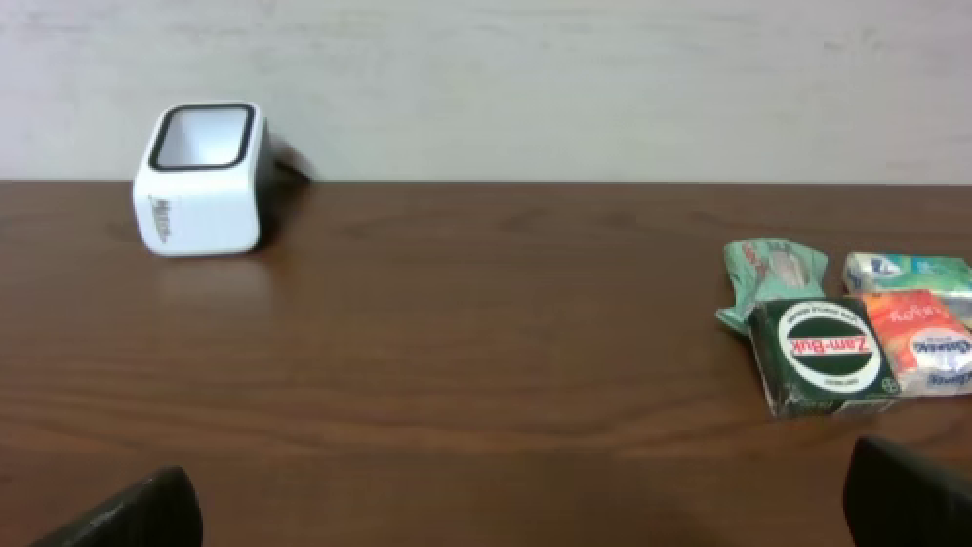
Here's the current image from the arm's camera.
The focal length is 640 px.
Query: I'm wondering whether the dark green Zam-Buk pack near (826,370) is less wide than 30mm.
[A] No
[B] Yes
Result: A
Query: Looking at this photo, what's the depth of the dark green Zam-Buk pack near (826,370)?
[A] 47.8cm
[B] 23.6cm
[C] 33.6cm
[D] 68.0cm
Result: C
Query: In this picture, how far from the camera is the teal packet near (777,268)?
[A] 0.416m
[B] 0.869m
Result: A
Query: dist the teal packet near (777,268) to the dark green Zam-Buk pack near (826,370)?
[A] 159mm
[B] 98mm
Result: B
